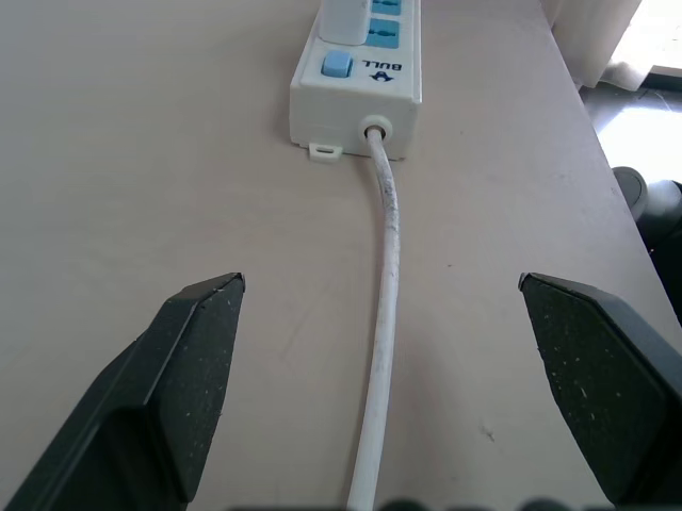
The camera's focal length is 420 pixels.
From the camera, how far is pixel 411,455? about 12.0cm
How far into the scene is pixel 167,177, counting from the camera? about 18.1cm
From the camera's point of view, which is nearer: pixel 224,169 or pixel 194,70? pixel 224,169
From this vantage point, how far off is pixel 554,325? about 8.9cm
